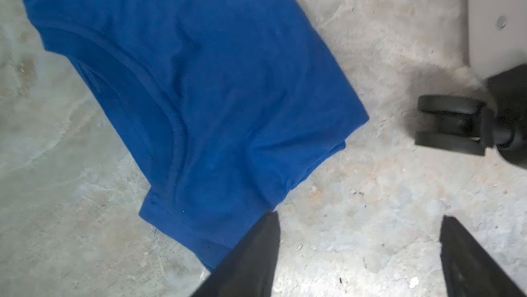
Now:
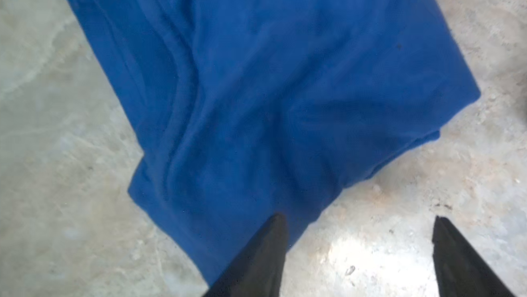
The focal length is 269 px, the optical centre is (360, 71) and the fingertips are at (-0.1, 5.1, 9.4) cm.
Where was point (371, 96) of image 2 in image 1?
[302, 128]
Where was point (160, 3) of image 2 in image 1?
[159, 84]
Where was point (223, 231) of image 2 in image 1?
[213, 225]
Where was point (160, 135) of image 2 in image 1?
[168, 169]
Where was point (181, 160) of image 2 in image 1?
[184, 183]
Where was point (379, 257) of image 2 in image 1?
[318, 234]
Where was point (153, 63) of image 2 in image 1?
[155, 124]
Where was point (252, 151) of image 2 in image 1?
[228, 173]
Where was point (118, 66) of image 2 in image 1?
[128, 129]
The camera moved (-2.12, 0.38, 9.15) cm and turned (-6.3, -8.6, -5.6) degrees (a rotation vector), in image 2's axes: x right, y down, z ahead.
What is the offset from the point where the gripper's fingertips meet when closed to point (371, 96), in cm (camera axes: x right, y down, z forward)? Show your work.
Match in image 1: (302, 128)
Lens distortion: small
Without the rotation = (302, 128) rotated by (6.3, 8.6, 5.6) degrees = (340, 93)
Parallax in x = 340 - 371 = -31 px
Pixels from centre = 340 - 360 = -20 px
Depth = (focal length * move right - pixels from centre * move ahead) / parallax = (269 * (-2.12) - (-20) * 9.15) / (-31) = (-570.28 - (-183)) / (-31) = -387.28 / (-31) = 12.5 cm
Right of the camera = (x - centre x) * depth / focal length = (371 - 360) * 12.5 / 269 = 0.5 cm
Down from the camera = (y - centre y) * depth / focal length = (96 - 71) * 12.5 / 269 = 1.2 cm
From the fingertips = (right, down, depth) - fingertips = (0.5, 1.2, 12.5) - (-0.1, 5.1, 9.4) = (0.6, -3.9, 3.1) cm
Between the fingers? no
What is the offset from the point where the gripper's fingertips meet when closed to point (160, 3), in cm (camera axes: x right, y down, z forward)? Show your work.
Match in image 1: (159, 84)
Lens distortion: small
Without the rotation = (159, 84) rotated by (6.3, 8.6, 5.6) degrees = (216, 38)
Parallax in x = 216 - 160 = 56 px
Pixels from centre = 216 - 360 = -144 px
Depth = (focal length * move right - pixels from centre * move ahead) / parallax = (269 * (-2.12) - (-144) * 9.15) / 56 = (-570.28 - (-1317.6)) / 56 = 747.32 / 56 = 13.3 cm
Right of the camera ≈ -9.8 cm
Down from the camera ≈ -3.2 cm
From the fingertips = (right, down, depth) - fingertips = (-9.8, -3.2, 13.3) - (-0.1, 5.1, 9.4) = (-9.7, -8.3, 3.9) cm
Between the fingers? no
